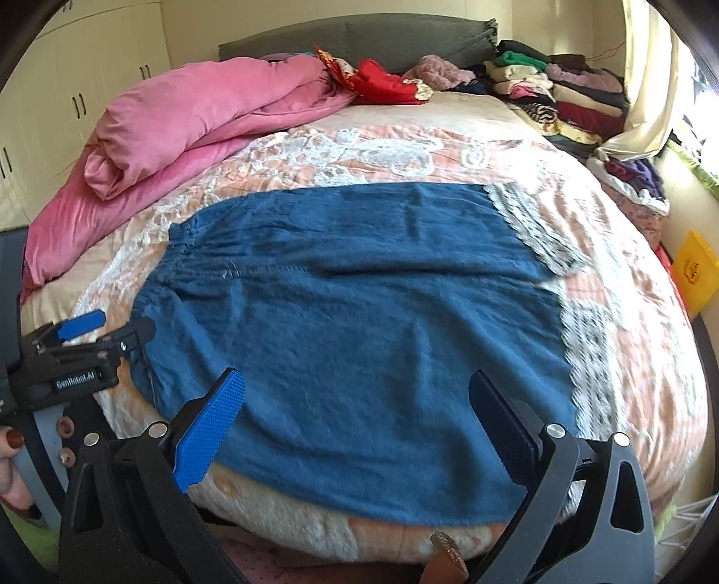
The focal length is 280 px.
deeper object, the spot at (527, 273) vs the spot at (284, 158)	the spot at (284, 158)
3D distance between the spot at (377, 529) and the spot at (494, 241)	0.307 m
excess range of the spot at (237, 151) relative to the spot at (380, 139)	0.110 m
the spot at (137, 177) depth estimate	0.385 m
